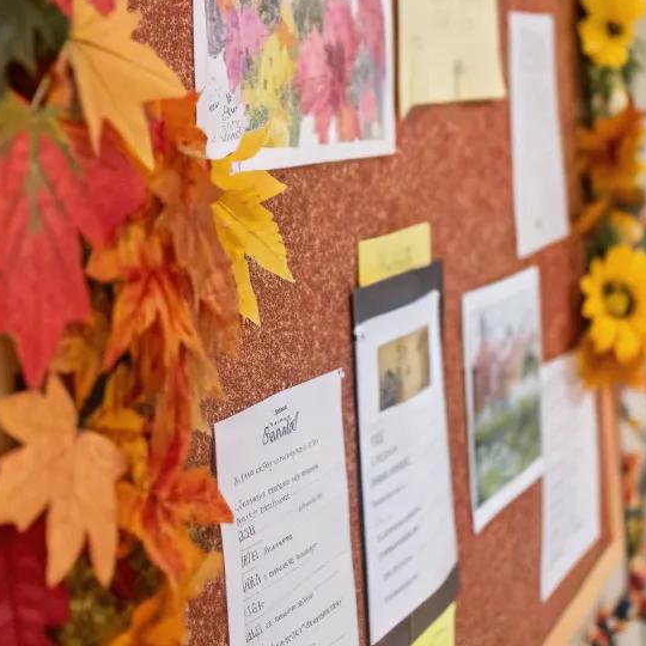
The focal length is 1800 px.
When the white paper sheet seen at (290, 572) and the red maple leaf seen at (19, 215) are compared by camera distance, the farther is the white paper sheet.
